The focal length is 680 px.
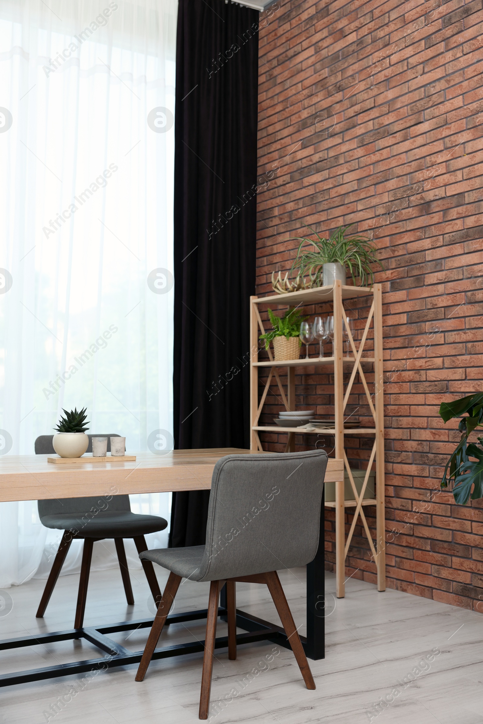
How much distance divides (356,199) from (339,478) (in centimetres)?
197

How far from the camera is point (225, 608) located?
2.79 m

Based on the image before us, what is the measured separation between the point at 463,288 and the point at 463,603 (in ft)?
4.72

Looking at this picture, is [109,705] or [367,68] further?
[367,68]

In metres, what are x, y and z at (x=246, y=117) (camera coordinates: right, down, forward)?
(0.03, -1.67, 4.64)

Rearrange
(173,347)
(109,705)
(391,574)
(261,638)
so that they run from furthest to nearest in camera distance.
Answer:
(173,347), (391,574), (261,638), (109,705)

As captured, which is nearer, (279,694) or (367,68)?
(279,694)

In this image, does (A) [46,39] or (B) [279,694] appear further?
(A) [46,39]

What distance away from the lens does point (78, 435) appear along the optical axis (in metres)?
2.35

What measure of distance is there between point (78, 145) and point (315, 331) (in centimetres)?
177

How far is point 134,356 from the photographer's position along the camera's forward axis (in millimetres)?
4078

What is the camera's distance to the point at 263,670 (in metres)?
2.32

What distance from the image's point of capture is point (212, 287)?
14.3ft

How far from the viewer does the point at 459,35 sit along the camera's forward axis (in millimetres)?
3199

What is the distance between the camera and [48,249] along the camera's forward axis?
383 cm

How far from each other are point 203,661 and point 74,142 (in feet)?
9.59

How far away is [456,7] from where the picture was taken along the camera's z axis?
3.22 meters

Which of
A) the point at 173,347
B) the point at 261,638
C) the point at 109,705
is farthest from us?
the point at 173,347

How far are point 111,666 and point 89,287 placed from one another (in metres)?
2.33

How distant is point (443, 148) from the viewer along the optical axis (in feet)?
10.7

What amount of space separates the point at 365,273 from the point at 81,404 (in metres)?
1.76

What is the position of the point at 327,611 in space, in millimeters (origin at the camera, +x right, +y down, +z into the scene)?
(388, 1125, 3053)

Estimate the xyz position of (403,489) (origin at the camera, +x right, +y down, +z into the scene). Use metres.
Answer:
(0.82, 0.65, 3.42)
